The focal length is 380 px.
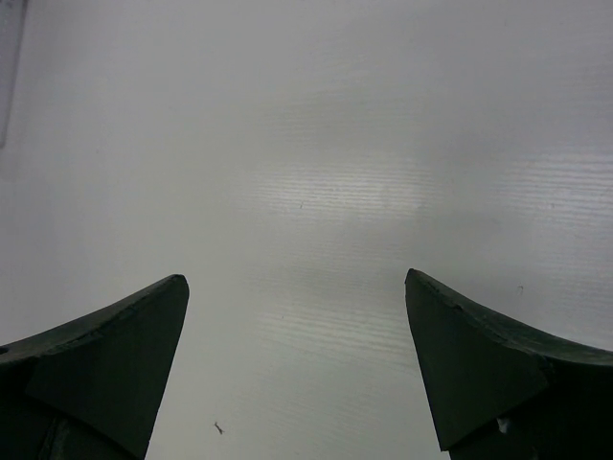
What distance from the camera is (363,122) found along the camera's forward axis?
27.8cm

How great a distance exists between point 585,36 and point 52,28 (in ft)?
1.79

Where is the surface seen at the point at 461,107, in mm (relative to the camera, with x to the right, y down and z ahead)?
(100, -82, 247)

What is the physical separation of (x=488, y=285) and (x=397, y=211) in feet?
0.25

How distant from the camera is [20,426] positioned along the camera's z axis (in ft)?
0.21

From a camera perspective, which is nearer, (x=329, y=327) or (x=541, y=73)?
(x=541, y=73)

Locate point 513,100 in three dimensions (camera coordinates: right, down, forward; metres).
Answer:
(0.128, -0.082, 0.233)

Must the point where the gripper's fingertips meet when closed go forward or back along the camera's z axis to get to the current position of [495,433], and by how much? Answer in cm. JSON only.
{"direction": "back", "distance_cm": 7.1}

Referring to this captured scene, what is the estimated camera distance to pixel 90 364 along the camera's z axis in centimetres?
8.4

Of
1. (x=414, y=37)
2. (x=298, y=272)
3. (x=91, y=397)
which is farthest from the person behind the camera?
(x=298, y=272)

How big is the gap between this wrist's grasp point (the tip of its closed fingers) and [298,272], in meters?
0.16

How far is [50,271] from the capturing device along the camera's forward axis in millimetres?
476

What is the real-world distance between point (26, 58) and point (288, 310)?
481 millimetres

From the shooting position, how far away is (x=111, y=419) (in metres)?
0.09

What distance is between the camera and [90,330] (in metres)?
0.09

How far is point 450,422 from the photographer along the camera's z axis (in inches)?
4.08

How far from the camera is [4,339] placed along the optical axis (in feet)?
1.75

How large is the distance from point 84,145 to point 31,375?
441mm

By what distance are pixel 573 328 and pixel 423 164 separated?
0.14 meters

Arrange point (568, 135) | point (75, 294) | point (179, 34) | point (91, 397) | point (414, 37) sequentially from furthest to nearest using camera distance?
point (75, 294) > point (179, 34) > point (414, 37) > point (568, 135) > point (91, 397)

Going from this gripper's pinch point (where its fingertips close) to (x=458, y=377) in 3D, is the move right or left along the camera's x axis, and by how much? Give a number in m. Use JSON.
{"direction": "right", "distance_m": 0.044}

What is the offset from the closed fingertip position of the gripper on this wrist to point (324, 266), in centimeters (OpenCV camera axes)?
(1.8, 0.7, 14.8)

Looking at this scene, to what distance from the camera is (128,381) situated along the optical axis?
0.10 meters

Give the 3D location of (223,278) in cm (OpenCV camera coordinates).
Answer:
(-7.7, 4.1, 34.5)

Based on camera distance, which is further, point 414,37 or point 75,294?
point 75,294

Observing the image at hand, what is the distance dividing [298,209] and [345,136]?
0.222 feet

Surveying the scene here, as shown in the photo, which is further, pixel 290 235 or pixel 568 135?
pixel 290 235
